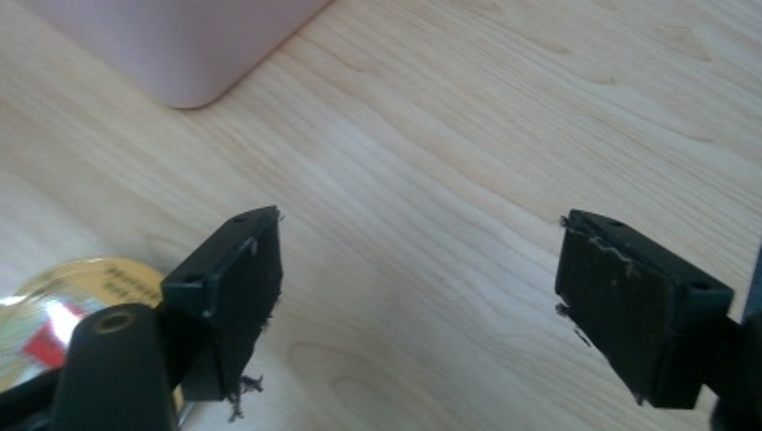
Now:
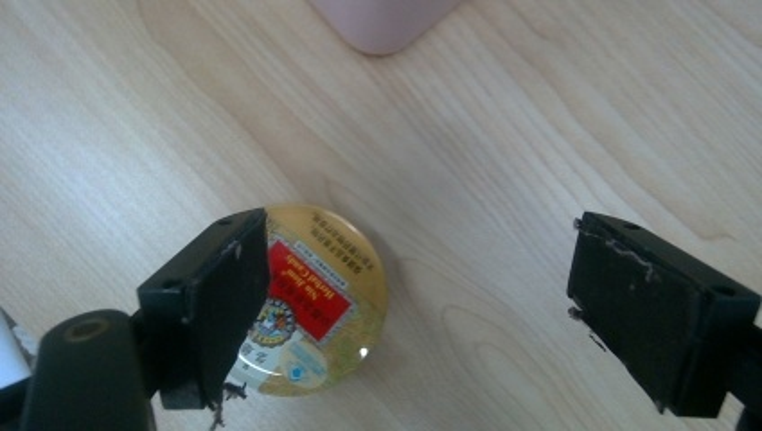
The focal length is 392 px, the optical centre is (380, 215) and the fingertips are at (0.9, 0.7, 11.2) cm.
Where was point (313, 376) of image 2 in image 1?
out of view
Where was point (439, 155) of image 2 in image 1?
[267, 190]
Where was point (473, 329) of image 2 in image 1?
[328, 364]
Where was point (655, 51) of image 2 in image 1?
[466, 67]
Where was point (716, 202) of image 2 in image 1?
[555, 186]
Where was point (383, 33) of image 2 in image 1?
[195, 87]
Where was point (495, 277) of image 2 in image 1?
[345, 304]
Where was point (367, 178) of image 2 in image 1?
[191, 225]
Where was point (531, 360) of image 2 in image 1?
[400, 386]
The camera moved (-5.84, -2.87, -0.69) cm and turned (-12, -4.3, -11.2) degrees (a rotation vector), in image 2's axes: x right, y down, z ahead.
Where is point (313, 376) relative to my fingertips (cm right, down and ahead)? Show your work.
Match in image 1: out of view, so can't triangulate
Estimated depth ≈ 14.1 cm
Right of the camera = (x - centre x) · depth / focal length = (313 - 380) · 14.1 / 392 = -2.4 cm
Down from the camera = (y - centre y) · depth / focal length = (376 - 215) · 14.1 / 392 = 5.8 cm
Offset = (right, down, depth) - fingertips = (-2.4, 5.8, 14.1) - (0.9, 0.7, 11.2) = (-3.3, 5.1, 2.9) cm
Would the fingertips close on that exact spot? no
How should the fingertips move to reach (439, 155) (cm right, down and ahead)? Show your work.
Match in image 1: (267, 190)
Lens distortion: small
Without the rotation = (267, 190) rotated by (12, 4.3, 11.2) degrees = (309, 87)
Parallax in x = 309 - 439 = -130 px
Pixels from centre = 309 - 380 = -71 px
Depth = (focal length · move right - pixels from centre · move ahead) / parallax = (392 · (-5.84) - (-71) · (-0.69)) / (-130) = (-2289.28 - 48.99) / (-130) = -2338.27 / (-130) = 18.0 cm
Right of the camera = (x - centre x) · depth / focal length = (439 - 380) · 18.0 / 392 = 2.7 cm
Down from the camera = (y - centre y) · depth / focal length = (155 - 215) · 18.0 / 392 = -2.8 cm
Offset = (right, down, depth) - fingertips = (2.7, -2.8, 18.0) - (0.9, 0.7, 11.2) = (1.8, -3.5, 6.8) cm
Would the fingertips close on that exact spot? no
